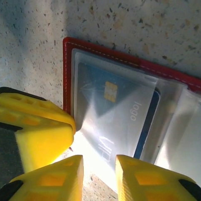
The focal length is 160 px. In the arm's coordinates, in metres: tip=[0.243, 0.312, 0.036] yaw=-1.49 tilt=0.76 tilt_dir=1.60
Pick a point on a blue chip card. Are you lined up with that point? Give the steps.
Blue chip card: pixel (109, 111)
Going straight down, the gripper lands at: (117, 148)
Error right in the image: about -0.008 m
Error up in the image: about 0.024 m
Image right, in the arm's axes = (cos(yaw), sin(yaw)) = (cos(-1.49), sin(-1.49)) = (0.081, -0.997)
Image up, in the arm's axes = (-sin(yaw), cos(yaw)) = (0.997, 0.081)
Move = error right * image right + error up * image up = -0.008 * (0.081, -0.997) + 0.024 * (0.997, 0.081) = (0.023, 0.010) m
Target = tip + move = (0.243, 0.312) + (0.023, 0.010) = (0.266, 0.322) m
Distance to move = sqrt(0.023^2 + 0.010^2) = 0.025 m
Lined up (within 0.02 m)? 0.025 >= 0.02, so no
